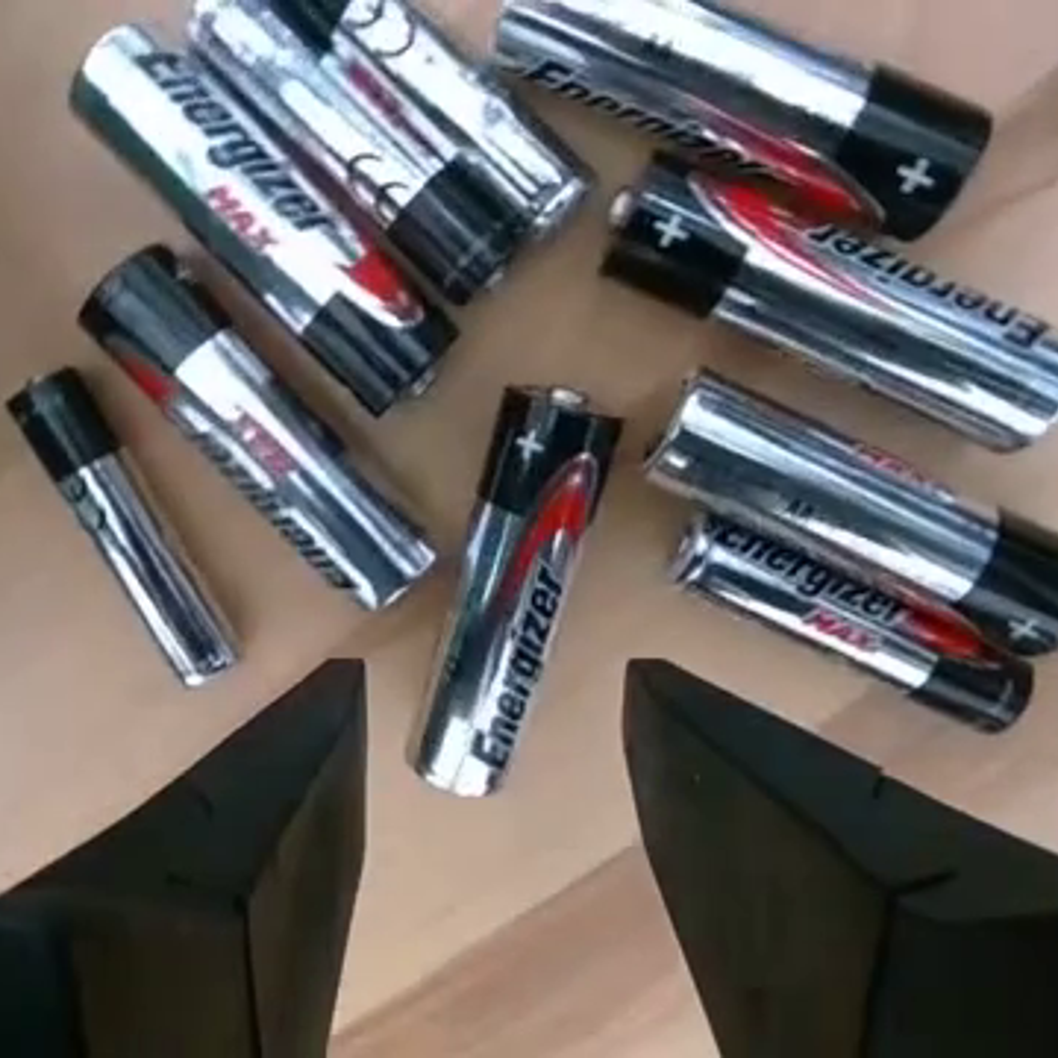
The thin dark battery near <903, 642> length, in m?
0.043 m

